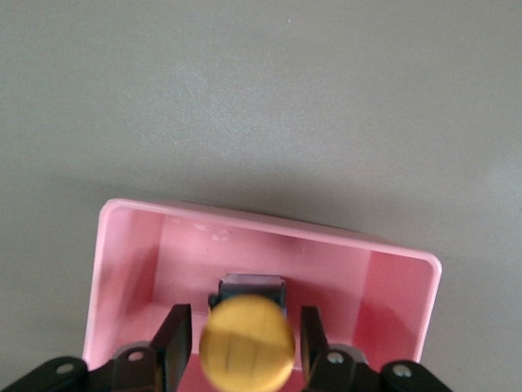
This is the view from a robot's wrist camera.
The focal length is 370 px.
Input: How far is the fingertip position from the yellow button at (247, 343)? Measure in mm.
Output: 11
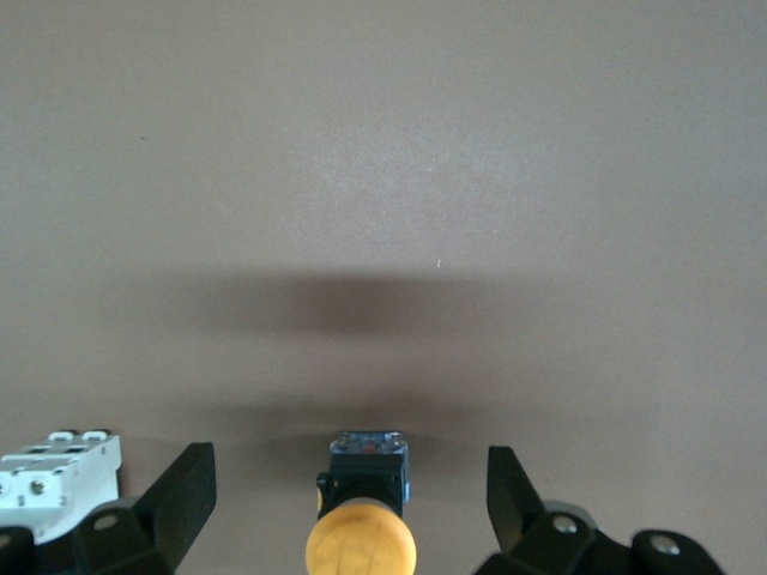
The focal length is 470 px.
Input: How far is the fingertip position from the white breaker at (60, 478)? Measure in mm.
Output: 134
